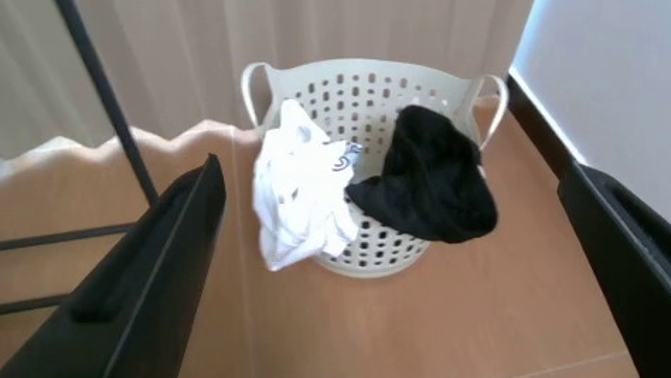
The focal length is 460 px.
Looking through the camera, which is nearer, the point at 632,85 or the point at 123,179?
the point at 632,85

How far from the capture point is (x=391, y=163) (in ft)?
2.529

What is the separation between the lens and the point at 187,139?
1.278 metres

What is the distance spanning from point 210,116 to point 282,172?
639 millimetres

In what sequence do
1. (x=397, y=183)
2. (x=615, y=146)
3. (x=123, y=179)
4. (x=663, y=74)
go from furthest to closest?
(x=123, y=179)
(x=615, y=146)
(x=663, y=74)
(x=397, y=183)

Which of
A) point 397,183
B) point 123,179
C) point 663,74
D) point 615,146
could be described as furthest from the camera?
point 123,179

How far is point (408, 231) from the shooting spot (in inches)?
27.30

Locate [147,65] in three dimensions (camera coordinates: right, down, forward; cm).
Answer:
(-43.1, -28.4, 108.7)

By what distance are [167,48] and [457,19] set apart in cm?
71.6

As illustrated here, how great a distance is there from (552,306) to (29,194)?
1.249 m

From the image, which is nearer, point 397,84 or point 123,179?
point 397,84

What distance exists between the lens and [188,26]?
3.568 feet

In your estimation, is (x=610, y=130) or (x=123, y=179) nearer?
(x=610, y=130)

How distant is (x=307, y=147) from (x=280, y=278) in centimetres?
37.1

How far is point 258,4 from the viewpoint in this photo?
1054mm

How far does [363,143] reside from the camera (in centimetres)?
112.7

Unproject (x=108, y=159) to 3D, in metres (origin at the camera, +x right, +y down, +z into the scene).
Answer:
(-0.595, -0.078, 1.239)

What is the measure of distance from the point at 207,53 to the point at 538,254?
91.5 cm

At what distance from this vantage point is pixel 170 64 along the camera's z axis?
1123mm

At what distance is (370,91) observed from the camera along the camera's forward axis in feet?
3.384

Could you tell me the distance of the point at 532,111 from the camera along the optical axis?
1.277 meters

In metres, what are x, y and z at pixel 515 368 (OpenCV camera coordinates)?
(0.349, 0.347, 0.862)

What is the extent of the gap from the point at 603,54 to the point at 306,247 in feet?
2.638
